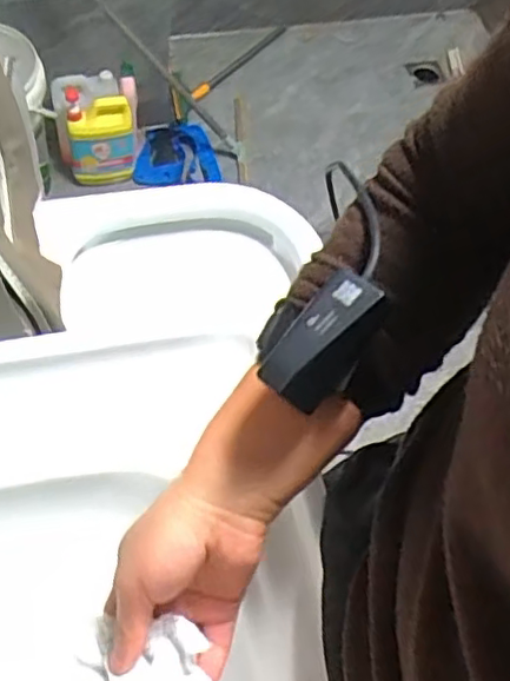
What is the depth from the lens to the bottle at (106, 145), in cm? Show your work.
Opposite edges: (101, 97), (101, 184)
Real size parallel to the image plane ≈ 20.5 cm
Size in pixels = 184 - 97 = 87 px
Focal length ≈ 710 px
Depth = focal length · real size / size in pixels = 710 · 20.5 / 87 = 167.3 cm
